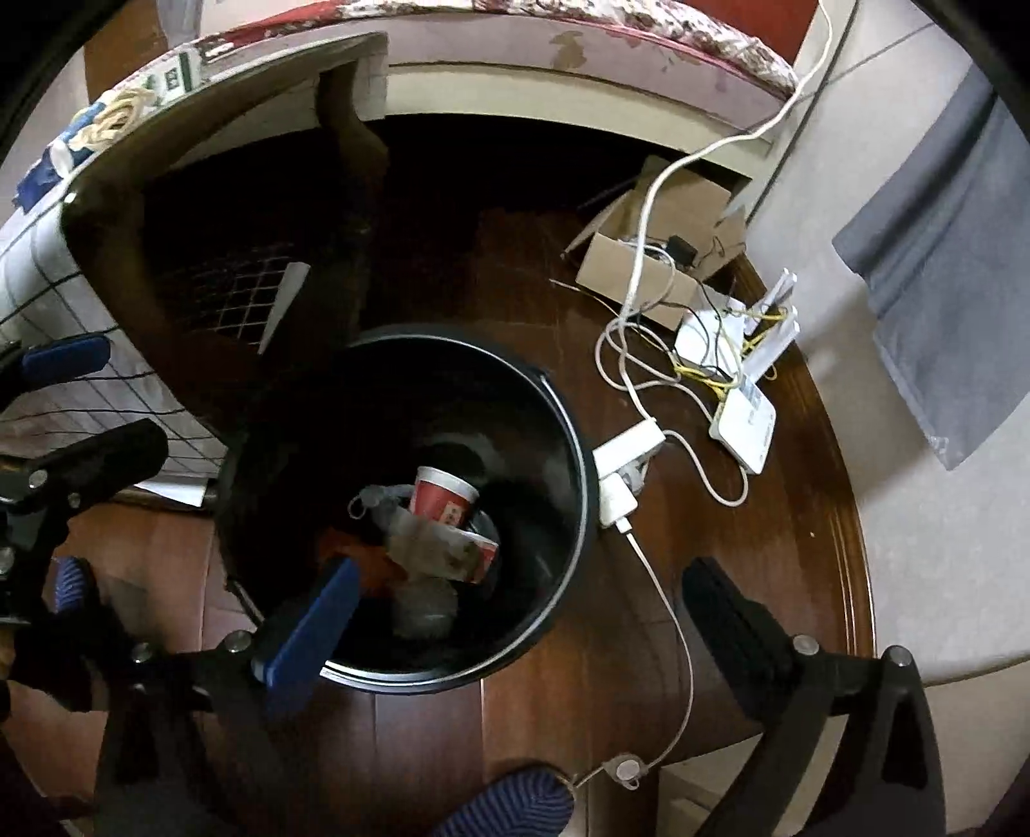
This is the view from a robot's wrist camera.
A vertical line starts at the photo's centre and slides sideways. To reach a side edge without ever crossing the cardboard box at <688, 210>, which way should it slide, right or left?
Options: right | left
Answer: left
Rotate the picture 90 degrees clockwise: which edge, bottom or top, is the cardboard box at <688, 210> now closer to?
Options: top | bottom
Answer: bottom
